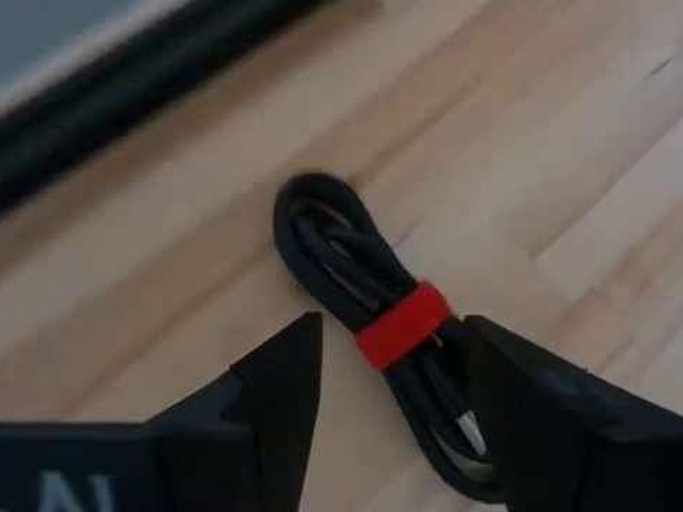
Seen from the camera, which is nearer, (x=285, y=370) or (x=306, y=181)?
(x=285, y=370)

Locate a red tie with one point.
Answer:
(404, 327)

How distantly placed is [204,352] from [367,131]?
0.100 metres

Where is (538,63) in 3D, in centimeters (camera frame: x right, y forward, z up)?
(8.4, 19.1, 8.2)

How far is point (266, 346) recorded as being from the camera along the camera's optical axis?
0.085m

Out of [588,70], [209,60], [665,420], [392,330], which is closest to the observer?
[665,420]

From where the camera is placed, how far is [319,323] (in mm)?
100

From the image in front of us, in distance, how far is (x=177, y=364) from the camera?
0.155 metres

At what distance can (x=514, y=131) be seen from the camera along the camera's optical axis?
0.604 feet

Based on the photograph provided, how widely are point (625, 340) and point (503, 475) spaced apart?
0.391ft

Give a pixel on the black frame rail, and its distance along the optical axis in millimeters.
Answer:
(73, 100), 152 millimeters

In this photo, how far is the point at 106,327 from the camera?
155mm

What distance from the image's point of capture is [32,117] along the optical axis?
0.489ft

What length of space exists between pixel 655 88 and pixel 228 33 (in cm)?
18.0

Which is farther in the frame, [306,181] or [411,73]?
[411,73]

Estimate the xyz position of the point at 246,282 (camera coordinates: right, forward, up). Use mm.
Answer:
(-33, 162, -9)

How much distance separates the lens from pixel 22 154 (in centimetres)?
14.7

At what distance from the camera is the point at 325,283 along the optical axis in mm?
149
